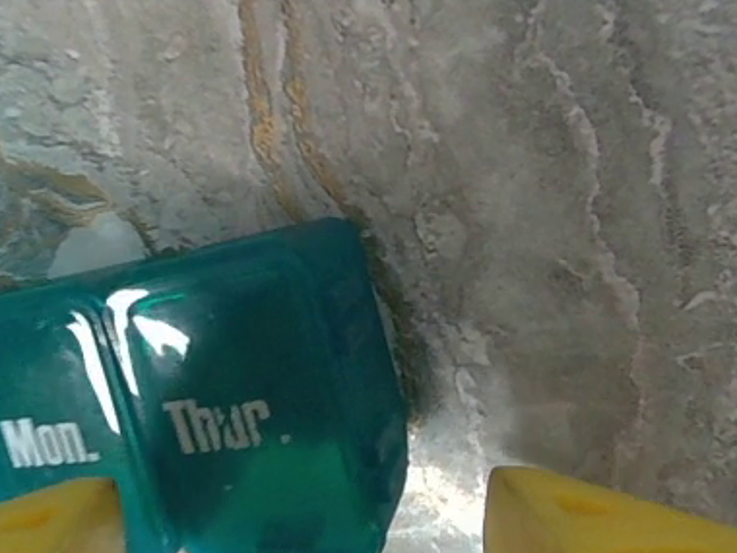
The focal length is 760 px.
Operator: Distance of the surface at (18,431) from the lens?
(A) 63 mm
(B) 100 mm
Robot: (B)
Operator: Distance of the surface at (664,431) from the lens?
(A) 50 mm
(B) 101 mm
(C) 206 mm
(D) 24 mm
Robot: (B)
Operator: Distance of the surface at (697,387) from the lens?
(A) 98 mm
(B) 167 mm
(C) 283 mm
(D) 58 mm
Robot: (A)
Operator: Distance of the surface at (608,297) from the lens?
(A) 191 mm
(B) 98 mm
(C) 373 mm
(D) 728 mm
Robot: (B)
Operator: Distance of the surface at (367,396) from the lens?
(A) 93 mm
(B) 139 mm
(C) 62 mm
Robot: (A)
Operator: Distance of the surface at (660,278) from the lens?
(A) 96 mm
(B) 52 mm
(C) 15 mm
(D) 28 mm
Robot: (A)
